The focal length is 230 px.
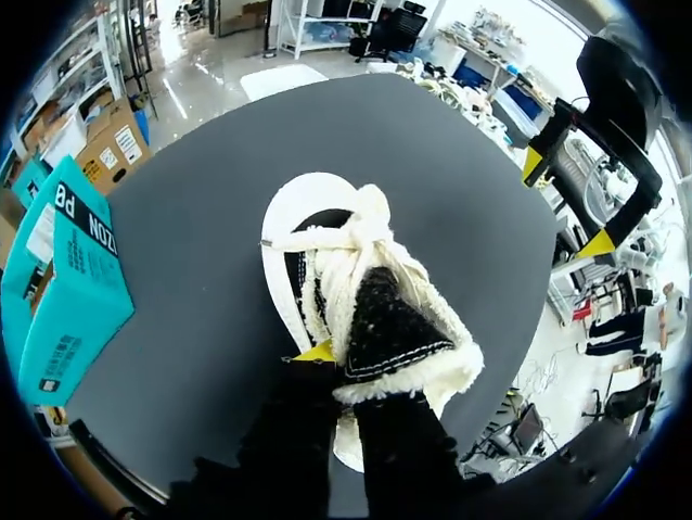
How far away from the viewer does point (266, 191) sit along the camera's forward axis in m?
0.290

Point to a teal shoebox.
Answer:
[65,282]

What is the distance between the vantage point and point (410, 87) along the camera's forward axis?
20.00 inches

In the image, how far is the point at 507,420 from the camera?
0.630 m

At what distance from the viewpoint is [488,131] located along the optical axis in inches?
32.64

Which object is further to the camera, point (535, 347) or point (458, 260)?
point (535, 347)

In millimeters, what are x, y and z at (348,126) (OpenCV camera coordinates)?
(5, -245, 372)

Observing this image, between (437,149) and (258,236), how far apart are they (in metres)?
0.374

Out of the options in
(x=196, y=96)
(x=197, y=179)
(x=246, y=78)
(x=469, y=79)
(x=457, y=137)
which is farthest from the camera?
(x=469, y=79)

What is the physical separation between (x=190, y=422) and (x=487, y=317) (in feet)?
1.354

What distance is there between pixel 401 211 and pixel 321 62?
2.786 meters

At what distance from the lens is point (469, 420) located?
0.219 m

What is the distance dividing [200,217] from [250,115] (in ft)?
0.778

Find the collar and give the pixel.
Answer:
(381, 326)

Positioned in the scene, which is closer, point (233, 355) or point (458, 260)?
point (233, 355)

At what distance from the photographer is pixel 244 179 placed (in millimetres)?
292

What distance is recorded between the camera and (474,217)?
0.344m

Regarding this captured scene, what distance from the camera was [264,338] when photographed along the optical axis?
225 mm

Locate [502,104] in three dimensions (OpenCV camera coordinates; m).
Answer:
(0.977, -0.964, 0.929)
